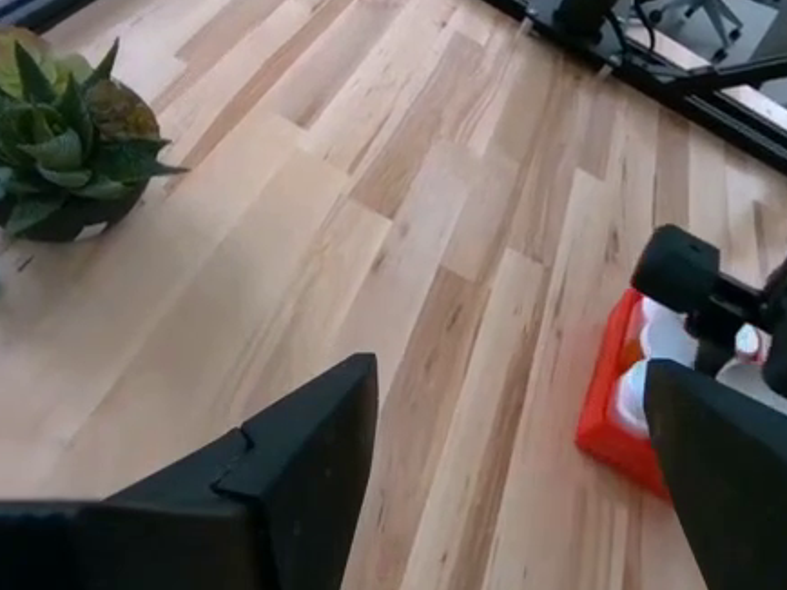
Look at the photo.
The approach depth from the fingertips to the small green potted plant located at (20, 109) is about 154 mm.
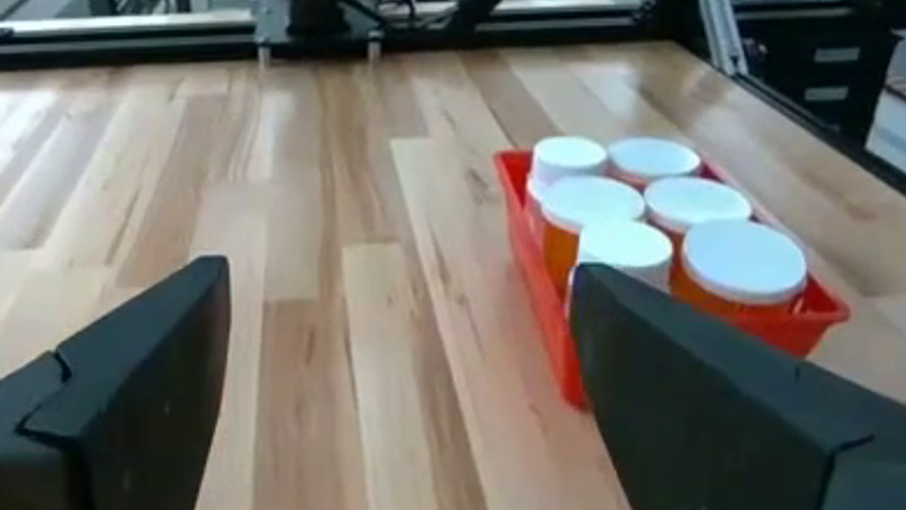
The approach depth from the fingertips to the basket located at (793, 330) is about 145 mm.
